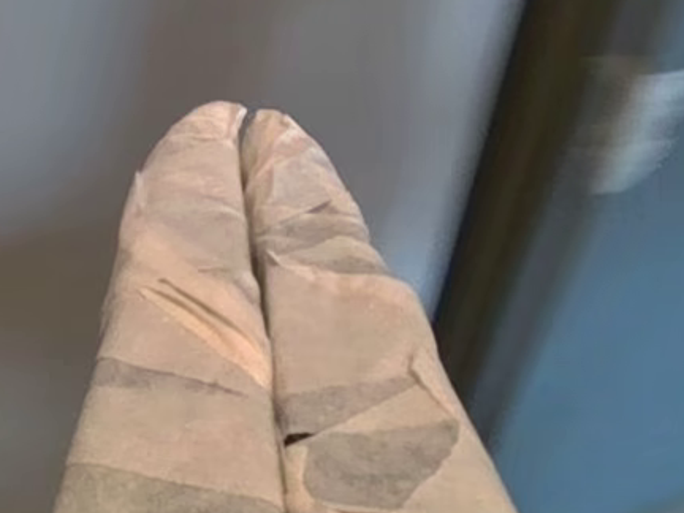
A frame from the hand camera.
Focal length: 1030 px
How much farther from the camera is point [447, 79] than point [3, 89]?

about 16.4 centimeters

Which is closest to the camera between point [84, 113] and point [407, 98]?

point [84, 113]

how about point [657, 230], is it farther than 95 centimeters from the camera
Write 1 for yes and 0 for no.

0

Which is at a greater distance from the camera, point [40, 170] or point [421, 174]?

point [421, 174]

Estimate, in the real 3D scene, the distance from point [657, 230] to point [84, 113].

about 40.5 centimeters

